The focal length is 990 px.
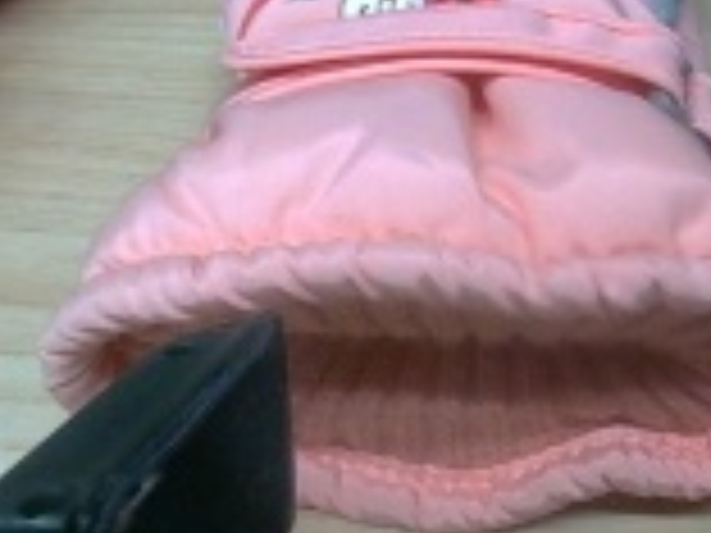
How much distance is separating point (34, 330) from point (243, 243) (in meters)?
0.076

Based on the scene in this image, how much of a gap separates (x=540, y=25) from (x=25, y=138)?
0.126 m

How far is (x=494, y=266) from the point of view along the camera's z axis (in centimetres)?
10.7

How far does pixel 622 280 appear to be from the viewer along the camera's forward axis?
0.103m

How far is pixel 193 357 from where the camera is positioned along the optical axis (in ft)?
0.297

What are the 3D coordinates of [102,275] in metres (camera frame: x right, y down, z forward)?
(-0.029, 0.001, 0.127)

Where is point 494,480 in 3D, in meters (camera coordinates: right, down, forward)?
(0.019, 0.030, 0.136)

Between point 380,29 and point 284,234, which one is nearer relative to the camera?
point 284,234

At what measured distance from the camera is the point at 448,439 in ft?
0.455

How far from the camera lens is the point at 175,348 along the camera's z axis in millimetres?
93

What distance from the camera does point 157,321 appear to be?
12.0 centimetres

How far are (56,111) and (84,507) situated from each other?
0.594 feet

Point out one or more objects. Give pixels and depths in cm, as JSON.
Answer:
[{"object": "pink ski glove", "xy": [458, 193], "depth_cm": 11.7}]

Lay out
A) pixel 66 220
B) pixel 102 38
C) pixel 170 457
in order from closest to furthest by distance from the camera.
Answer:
pixel 170 457, pixel 66 220, pixel 102 38

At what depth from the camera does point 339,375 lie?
0.461 ft

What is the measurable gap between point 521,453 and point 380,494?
21 millimetres

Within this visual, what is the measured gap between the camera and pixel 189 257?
12.2 cm

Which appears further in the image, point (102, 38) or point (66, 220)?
point (102, 38)
